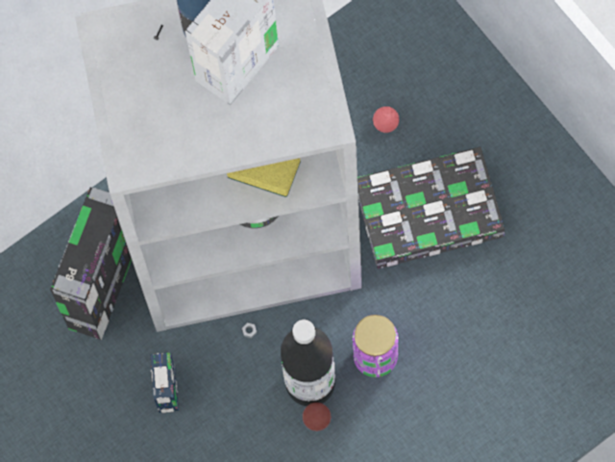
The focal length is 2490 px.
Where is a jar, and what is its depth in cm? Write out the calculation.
Location: (375, 346)
Edge pixels: (354, 346), (397, 346)
Apparent size = 397 - 354 = 43 px
Physical size ~ 6.5 cm
Depth = focal length * physical size / apparent size = 2490 * 6.5 / 43 = 376.4 cm
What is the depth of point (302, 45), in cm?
324.2
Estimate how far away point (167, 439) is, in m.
3.775
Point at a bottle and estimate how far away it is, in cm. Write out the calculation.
Location: (307, 364)
Edge pixels: (283, 365), (332, 359)
Apparent size = sqrt((332 - 283)**2 + (365 - 359)**2) = 49 px
Physical size ~ 7.2 cm
Depth = focal length * physical size / apparent size = 2490 * 7.2 / 49 = 365.9 cm
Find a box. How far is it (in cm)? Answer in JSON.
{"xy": [164, 382], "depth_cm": 371.2}
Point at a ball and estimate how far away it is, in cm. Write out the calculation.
Location: (385, 119)
Edge pixels: (386, 107), (386, 132)
Apparent size = 132 - 107 = 25 px
Physical size ~ 3.9 cm
Depth = focal length * physical size / apparent size = 2490 * 3.9 / 25 = 388.4 cm
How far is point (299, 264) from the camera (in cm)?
383.6
